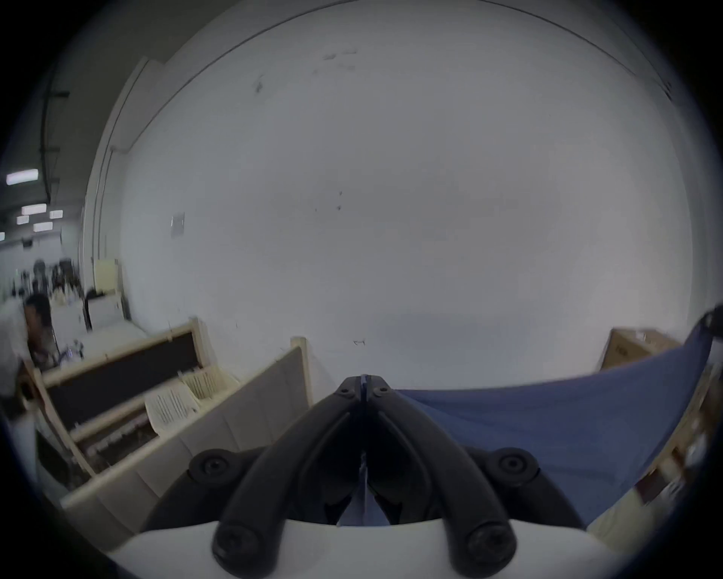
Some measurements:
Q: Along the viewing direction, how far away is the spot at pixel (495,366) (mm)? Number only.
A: 725
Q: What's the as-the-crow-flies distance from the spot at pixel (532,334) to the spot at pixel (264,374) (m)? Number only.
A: 1.026
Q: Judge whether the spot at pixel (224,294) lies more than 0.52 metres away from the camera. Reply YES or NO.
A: YES
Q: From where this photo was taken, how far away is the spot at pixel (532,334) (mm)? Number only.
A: 663
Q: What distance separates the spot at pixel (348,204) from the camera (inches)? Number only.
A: 31.1
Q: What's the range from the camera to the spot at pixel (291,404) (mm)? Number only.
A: 784
